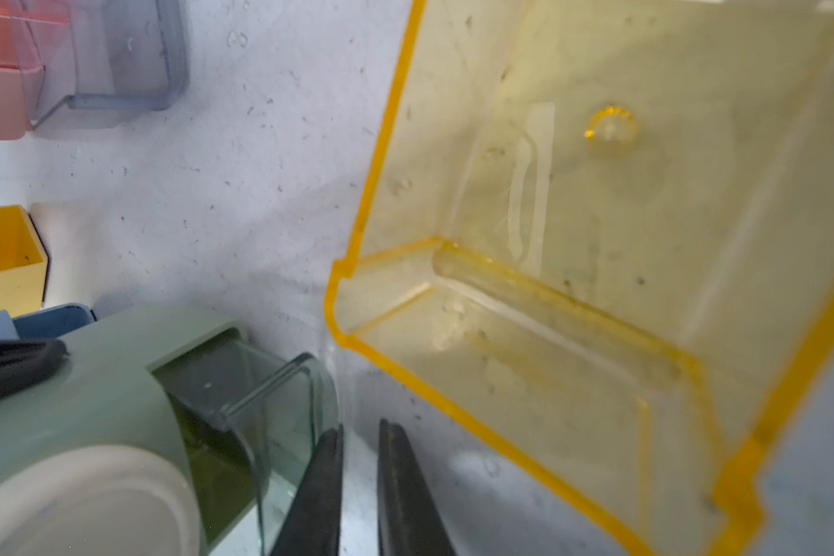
[request] Is the tool tip left of the yellow tray at column 658, row 156?
[reply] yes
[request] In the gripper's frame, where vertically is the yellow tray at column 658, row 156 compared with the gripper's line of pointing? Report lengths in inches. Number only. Use signs: + is down.
[reply] -2.7
